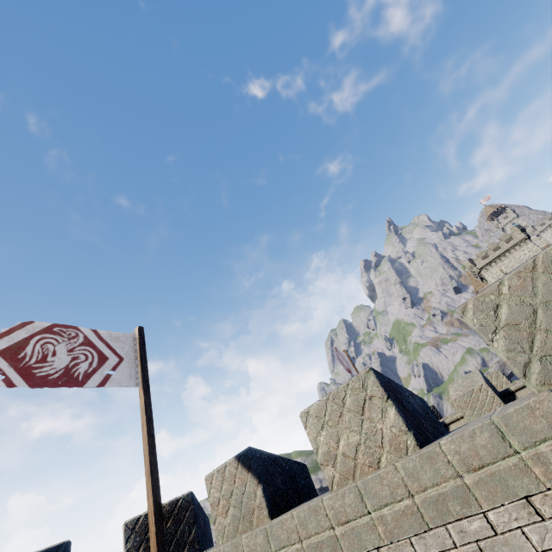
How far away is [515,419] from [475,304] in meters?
1.10

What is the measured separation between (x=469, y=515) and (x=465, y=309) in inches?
73.5

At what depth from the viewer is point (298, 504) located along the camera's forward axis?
437 centimetres

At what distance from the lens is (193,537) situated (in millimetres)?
5246

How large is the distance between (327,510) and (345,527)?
24cm

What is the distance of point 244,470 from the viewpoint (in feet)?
14.6

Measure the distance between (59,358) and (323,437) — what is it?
5208 mm

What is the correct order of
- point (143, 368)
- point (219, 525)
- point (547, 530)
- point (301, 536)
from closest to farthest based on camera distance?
point (547, 530) → point (301, 536) → point (219, 525) → point (143, 368)

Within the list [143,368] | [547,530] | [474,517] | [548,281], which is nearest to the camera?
[547,530]

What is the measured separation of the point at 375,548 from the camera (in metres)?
2.80

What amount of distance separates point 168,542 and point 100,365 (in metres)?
3.63

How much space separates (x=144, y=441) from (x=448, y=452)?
215 inches

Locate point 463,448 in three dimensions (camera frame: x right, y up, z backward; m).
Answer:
(1.72, -1.58, -2.53)

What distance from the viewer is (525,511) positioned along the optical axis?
2199mm

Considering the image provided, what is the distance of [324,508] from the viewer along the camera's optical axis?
321 cm

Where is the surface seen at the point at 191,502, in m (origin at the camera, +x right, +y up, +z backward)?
(-1.70, -4.57, -5.57)

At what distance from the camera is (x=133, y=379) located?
20.4 ft

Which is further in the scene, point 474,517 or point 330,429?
point 330,429

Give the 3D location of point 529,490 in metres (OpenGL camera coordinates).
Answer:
(2.02, -1.71, -2.21)

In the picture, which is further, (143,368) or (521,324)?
(143,368)

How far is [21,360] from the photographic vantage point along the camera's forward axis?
4.95m

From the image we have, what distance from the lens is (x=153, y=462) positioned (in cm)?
532
